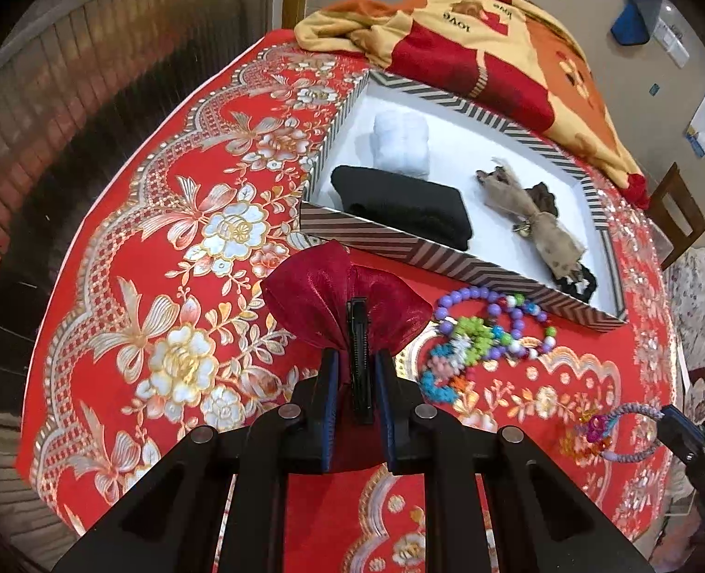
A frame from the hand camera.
Of the spot at (x=446, y=166) and the spot at (x=457, y=209), the one sitting further away is the spot at (x=446, y=166).
Of the spot at (x=557, y=168) and the spot at (x=358, y=452), the one sitting further away is the spot at (x=557, y=168).
The direct distance between the spot at (x=123, y=255) and the spot at (x=457, y=209) works out to 269 mm.
From the viewpoint of this photo, the spot at (x=123, y=255) is 175 mm away.
The spot at (x=207, y=323) appears at a camera distance of 169 mm.
The spot at (x=195, y=243) is at a depth of 189 mm.
A string stretched from the spot at (x=557, y=168) to the spot at (x=358, y=452) would measure 411 mm.
